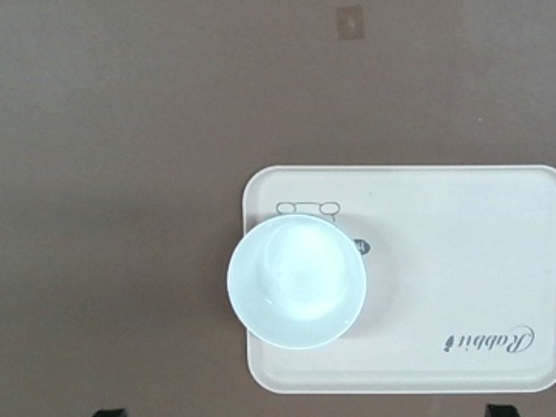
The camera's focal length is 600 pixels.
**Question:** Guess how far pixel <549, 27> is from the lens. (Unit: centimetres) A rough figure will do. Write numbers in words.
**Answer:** Fifty-one centimetres.

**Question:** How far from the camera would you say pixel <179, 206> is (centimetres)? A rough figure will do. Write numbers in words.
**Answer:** Fifty-eight centimetres.

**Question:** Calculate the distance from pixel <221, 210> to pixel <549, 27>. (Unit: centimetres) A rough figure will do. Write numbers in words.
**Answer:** Thirty-four centimetres.

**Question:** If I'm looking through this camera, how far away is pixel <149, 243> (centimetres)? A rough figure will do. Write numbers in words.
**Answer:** Fifty-nine centimetres.

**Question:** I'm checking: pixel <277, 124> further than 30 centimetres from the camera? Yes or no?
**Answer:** Yes.

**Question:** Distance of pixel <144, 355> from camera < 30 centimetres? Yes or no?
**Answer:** No.

